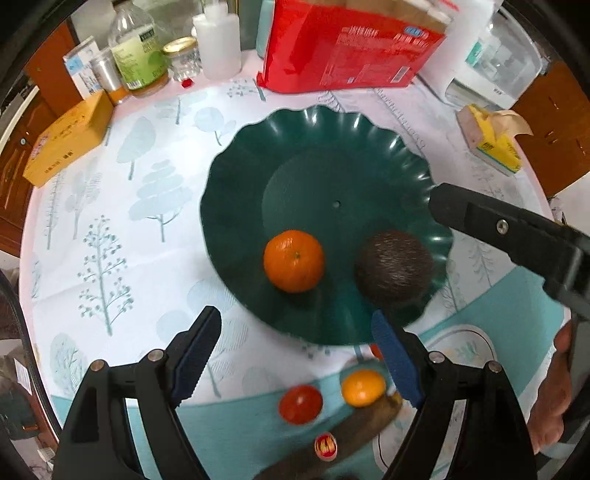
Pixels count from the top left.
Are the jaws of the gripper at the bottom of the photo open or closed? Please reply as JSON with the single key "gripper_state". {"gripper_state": "open"}
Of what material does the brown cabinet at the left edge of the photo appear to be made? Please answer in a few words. Wood, or a wood-like material
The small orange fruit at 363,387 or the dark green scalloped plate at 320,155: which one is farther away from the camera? the dark green scalloped plate
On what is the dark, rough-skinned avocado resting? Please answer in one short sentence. The avocado is resting on the dark green plate.
